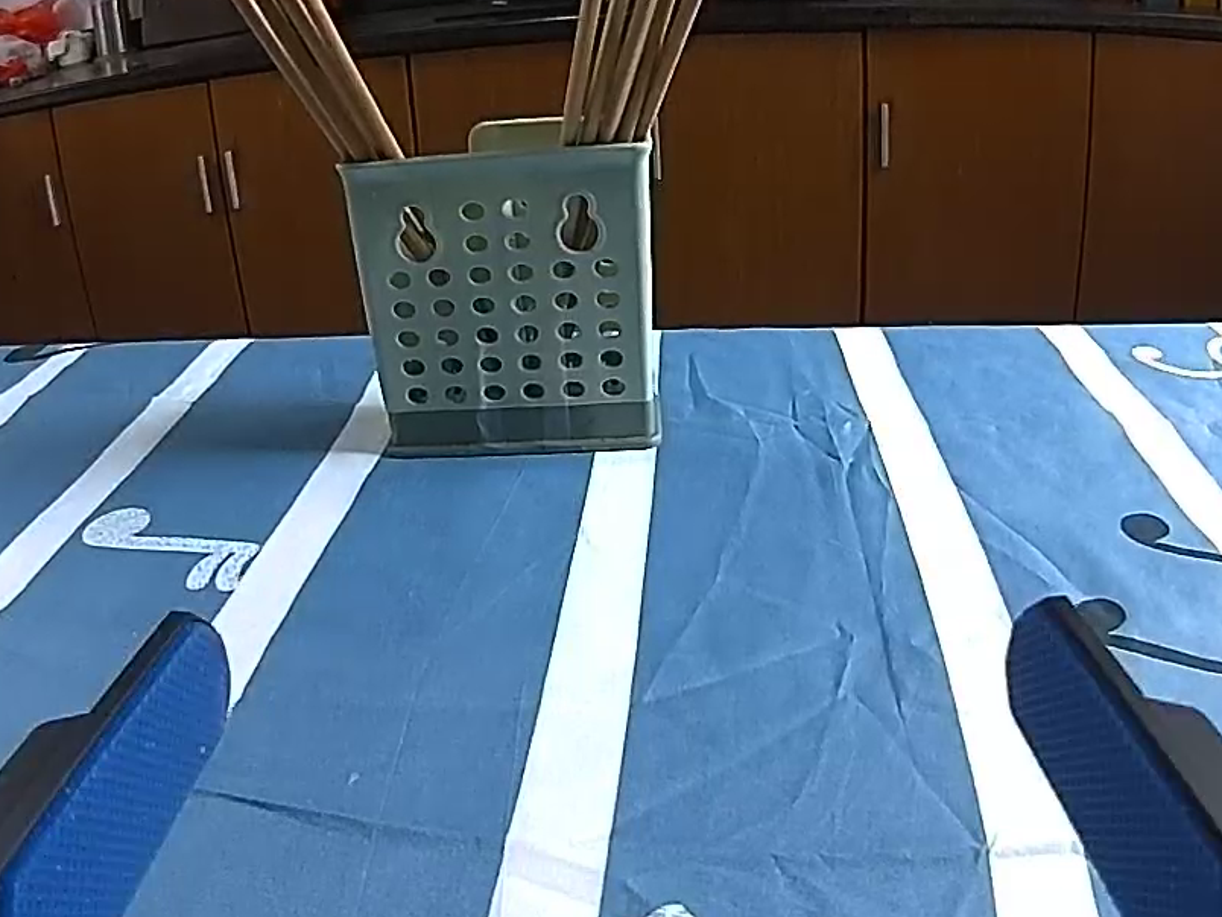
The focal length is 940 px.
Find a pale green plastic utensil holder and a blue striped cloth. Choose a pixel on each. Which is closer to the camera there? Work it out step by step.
Pale green plastic utensil holder: pixel (516, 341), depth: about 42.2 cm
Blue striped cloth: pixel (625, 911), depth: about 21.2 cm
Comparison: 21.2 < 42.2
Answer: blue striped cloth
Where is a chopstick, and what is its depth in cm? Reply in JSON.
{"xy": [575, 122], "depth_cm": 37.9}
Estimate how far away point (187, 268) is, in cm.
168.8
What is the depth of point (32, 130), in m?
1.593
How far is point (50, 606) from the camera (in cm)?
33.2
